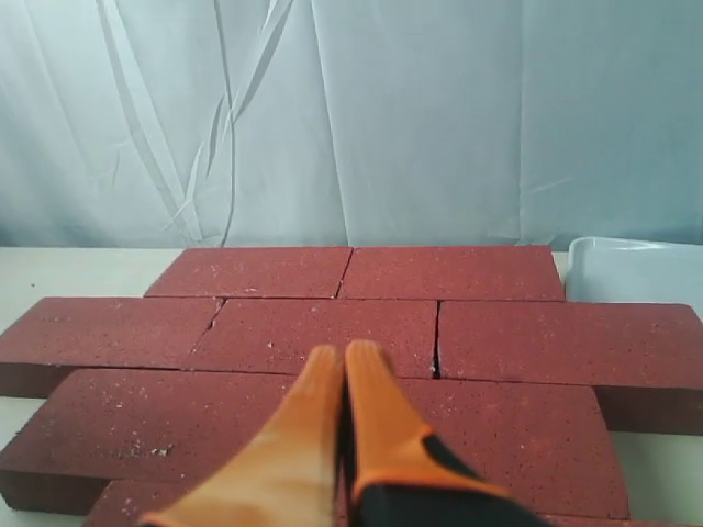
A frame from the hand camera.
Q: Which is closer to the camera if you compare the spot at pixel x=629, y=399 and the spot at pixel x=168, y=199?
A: the spot at pixel x=629, y=399
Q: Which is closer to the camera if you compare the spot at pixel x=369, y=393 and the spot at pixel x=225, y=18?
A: the spot at pixel x=369, y=393
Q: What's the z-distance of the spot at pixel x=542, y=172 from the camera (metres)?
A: ~0.712 m
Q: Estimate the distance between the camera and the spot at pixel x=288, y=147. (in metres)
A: ~0.769 m
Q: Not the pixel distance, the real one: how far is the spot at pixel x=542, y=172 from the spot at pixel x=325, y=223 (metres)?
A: ~0.312 m
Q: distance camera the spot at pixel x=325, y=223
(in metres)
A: ~0.815 m
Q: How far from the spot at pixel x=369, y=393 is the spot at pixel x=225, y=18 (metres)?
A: ~0.701 m
